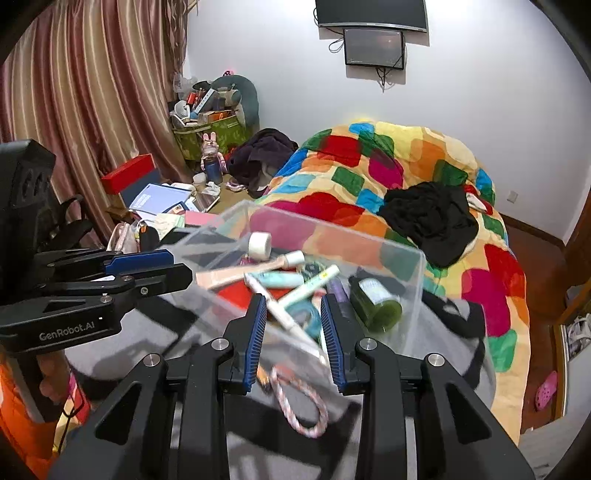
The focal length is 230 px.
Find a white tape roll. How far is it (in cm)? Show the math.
Location: (259, 242)
Edges: (259, 260), (260, 232)
Size in the image = sqrt((260 - 259)^2 + (260 - 232)^2) = 28 px
True size ≈ 3.9 cm
Depth = focal length * true size / size in the image = 230 * 3.9 / 28 = 32.0 cm
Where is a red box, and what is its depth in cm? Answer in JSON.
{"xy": [132, 170], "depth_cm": 87.4}
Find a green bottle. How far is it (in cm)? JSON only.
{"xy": [378, 309], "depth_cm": 19.6}
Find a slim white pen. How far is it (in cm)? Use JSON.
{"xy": [286, 320], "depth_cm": 19.3}
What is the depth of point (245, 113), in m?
1.566
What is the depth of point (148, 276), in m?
0.123
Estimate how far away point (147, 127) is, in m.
1.356
